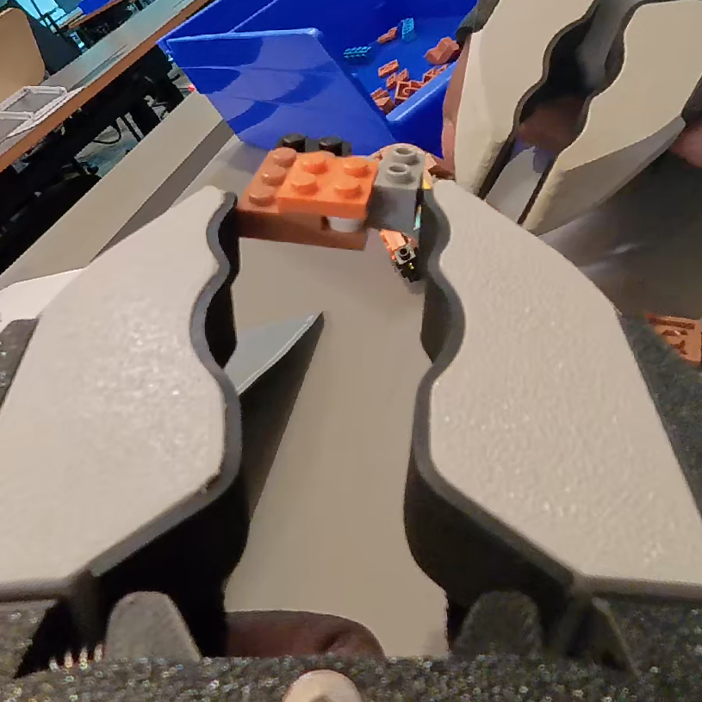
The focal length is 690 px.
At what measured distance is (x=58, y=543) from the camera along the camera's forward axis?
0.224 feet

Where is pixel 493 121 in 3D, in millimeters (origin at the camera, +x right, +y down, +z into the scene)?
(42, -69, 199)

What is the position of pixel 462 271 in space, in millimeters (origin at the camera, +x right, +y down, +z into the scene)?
(16, -12, 101)

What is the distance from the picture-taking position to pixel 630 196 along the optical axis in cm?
27.3

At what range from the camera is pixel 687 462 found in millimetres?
77

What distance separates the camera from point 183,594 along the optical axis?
77 millimetres

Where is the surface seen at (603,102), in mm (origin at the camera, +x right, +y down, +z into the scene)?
(73, -74, 195)

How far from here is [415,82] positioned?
0.443 metres

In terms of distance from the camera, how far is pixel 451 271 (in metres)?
0.101

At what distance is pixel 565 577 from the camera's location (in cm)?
6.7

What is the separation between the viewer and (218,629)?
0.219m

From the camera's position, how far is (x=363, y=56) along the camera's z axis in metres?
0.542
